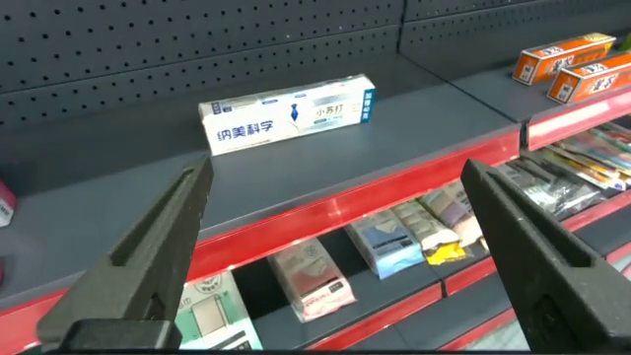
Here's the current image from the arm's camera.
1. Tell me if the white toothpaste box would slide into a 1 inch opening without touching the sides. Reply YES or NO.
NO
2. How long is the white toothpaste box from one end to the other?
9 inches
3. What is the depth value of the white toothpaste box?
16 inches
